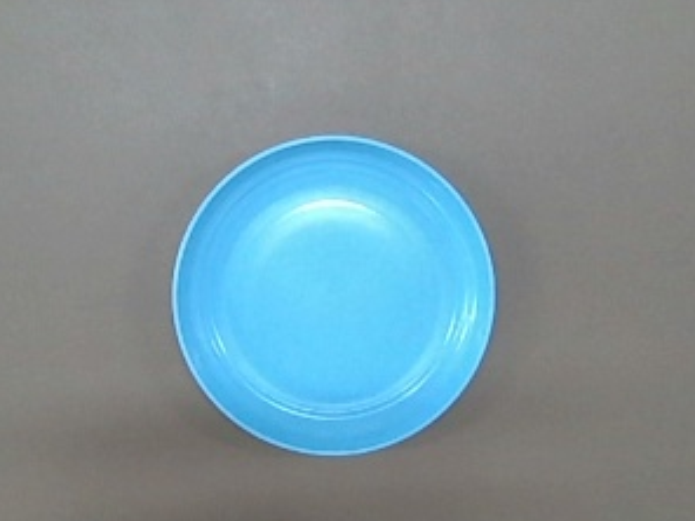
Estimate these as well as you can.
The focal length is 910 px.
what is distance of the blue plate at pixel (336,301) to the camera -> 57.8 centimetres, roughly.
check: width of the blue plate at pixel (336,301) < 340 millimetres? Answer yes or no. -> Yes.
